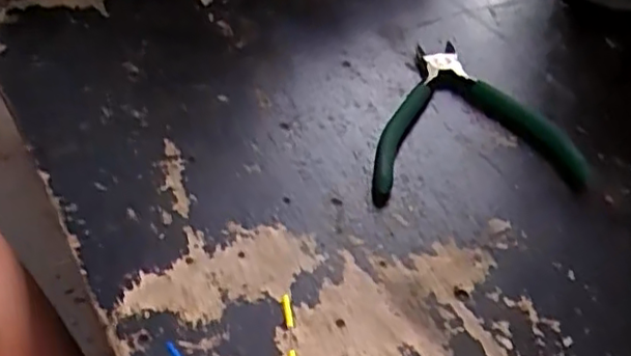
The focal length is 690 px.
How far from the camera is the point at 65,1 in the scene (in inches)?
21.21

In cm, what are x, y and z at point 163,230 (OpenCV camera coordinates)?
(-8.5, 2.9, 38.2)

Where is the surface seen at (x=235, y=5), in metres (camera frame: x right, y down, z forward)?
(-0.060, -0.130, 0.517)

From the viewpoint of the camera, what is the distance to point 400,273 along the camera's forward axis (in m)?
0.365

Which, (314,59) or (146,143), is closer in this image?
(146,143)

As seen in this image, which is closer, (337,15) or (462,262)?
(462,262)

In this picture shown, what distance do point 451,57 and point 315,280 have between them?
0.674 ft

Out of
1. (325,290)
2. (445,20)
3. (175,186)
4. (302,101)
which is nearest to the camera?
(325,290)

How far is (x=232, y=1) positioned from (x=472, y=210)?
249 millimetres

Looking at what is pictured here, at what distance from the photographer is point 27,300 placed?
0.418 m

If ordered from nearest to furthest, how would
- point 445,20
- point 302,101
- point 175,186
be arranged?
point 175,186, point 302,101, point 445,20

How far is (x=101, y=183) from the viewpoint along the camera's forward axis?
1.323 ft

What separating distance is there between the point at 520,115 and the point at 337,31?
150 mm

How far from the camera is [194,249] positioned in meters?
0.371

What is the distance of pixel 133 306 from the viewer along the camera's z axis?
346 mm

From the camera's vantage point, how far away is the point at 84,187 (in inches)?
15.79

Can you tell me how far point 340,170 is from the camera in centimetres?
41.4

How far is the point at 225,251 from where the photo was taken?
1.216 ft

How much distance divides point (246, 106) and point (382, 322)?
7.19 inches

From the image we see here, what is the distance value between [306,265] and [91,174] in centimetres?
14.3

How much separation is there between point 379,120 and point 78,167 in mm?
192

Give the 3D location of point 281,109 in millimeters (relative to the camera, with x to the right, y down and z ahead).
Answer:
(-23, -45, 454)

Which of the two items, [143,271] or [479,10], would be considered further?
[479,10]
